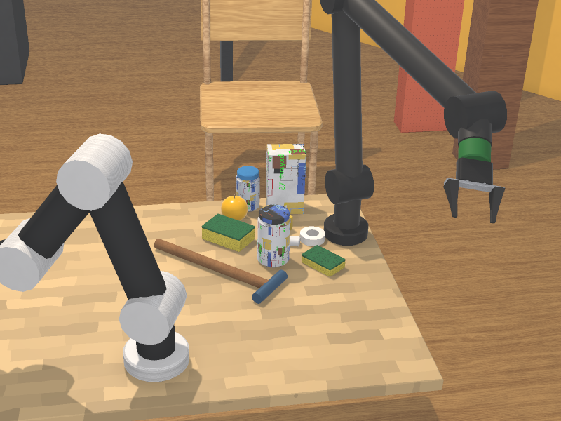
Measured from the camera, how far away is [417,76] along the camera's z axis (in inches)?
70.85

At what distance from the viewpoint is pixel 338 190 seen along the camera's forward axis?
2082 mm

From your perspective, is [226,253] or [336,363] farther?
[226,253]

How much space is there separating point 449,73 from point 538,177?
7.155 ft

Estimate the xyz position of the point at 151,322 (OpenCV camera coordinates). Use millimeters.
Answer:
(-244, 211, 1647)

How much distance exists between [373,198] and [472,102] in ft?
6.268

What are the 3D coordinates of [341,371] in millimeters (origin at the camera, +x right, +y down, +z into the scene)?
(123, 324, 1755)

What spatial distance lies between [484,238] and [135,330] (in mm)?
2005

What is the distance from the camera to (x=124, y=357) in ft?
5.667

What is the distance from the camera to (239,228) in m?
2.141

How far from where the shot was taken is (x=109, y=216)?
5.141ft

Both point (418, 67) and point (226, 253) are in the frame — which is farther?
point (226, 253)

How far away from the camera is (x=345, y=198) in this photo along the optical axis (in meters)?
2.092

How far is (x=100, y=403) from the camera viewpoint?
1.658m

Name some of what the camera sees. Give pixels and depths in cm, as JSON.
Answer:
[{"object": "jar", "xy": [273, 236], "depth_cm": 201.5}]

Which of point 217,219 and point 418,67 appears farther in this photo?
point 217,219

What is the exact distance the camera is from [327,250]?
2092 millimetres

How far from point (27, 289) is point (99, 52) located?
351.6 centimetres
